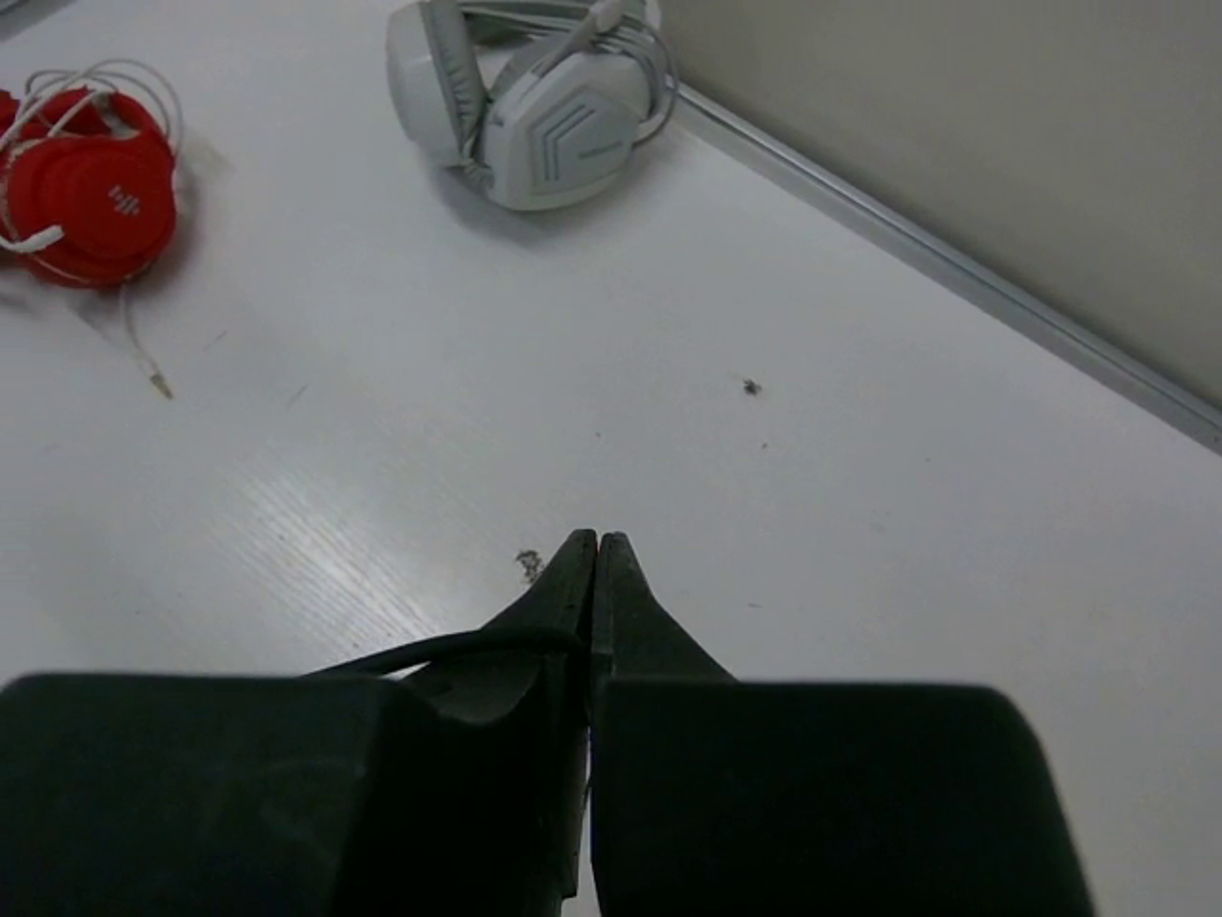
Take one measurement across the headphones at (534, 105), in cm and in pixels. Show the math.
Real size ~ 17.7 cm
Edge pixels: (394, 105), (674, 105)
Size in pixels = 674 - 394 = 280 px
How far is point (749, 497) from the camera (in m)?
0.419
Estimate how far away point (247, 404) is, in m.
0.424
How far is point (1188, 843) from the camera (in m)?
0.359
